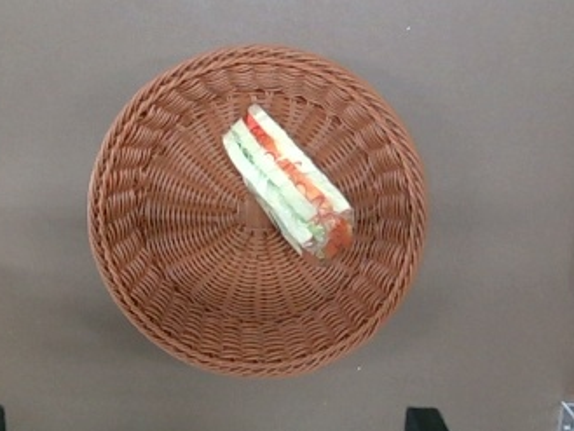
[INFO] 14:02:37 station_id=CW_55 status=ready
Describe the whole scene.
A round, brown woven basket sits on a plain greyish-brown surface, seen from above. Inside it lies a single wrapped sandwich with pale bread and red and green filling. Small dark objects poke into view along the bottom edge of the picture.
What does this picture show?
It shows a wrapped sandwich lying in a round, brown wicker basket on a plain surface.
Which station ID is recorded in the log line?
CW_55
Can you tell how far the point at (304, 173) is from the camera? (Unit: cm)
Approximately 53.5 centimeters.
